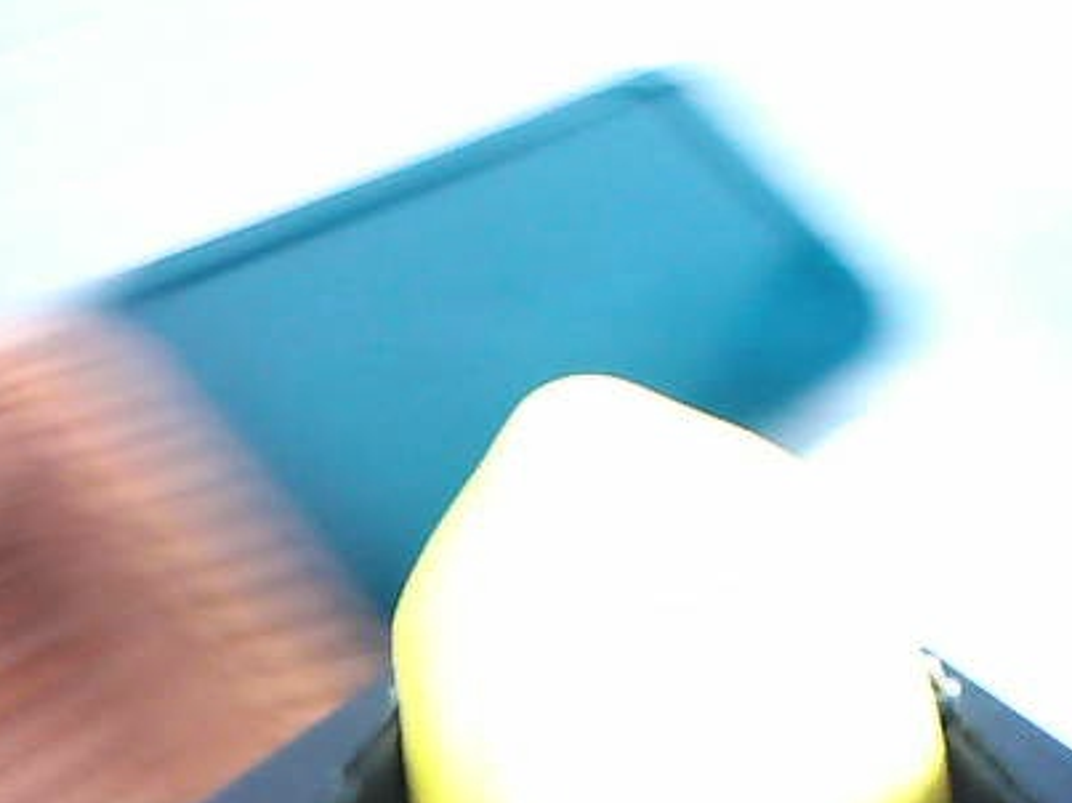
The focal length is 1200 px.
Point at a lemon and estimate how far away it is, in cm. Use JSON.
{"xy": [669, 711], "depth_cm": 10.0}
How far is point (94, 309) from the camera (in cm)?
37.2
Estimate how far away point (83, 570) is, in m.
0.321
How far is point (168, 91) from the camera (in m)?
0.422
